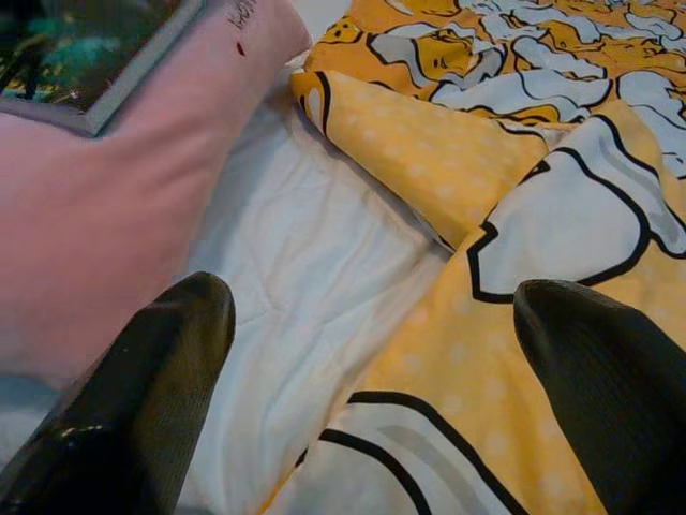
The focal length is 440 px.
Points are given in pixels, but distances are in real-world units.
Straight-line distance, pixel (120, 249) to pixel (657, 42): 33.6 in.
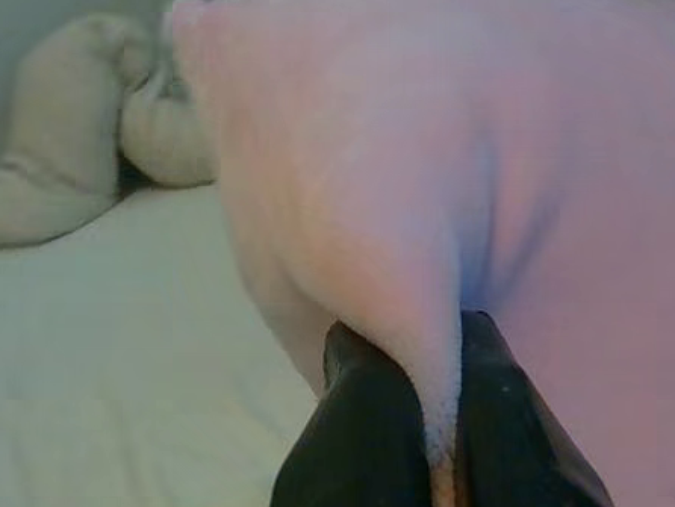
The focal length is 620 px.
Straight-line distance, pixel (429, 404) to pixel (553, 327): 2.2 in.
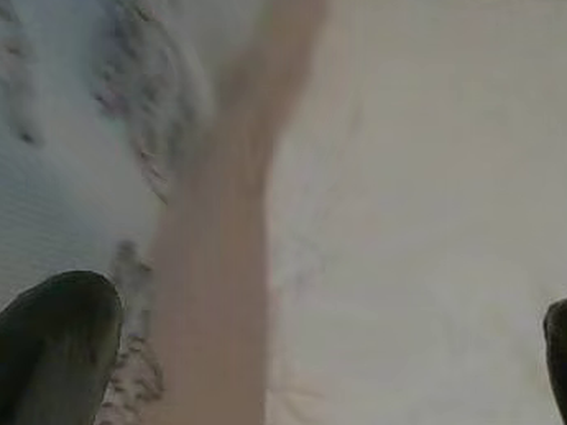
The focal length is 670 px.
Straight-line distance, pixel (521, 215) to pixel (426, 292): 4.7 in.
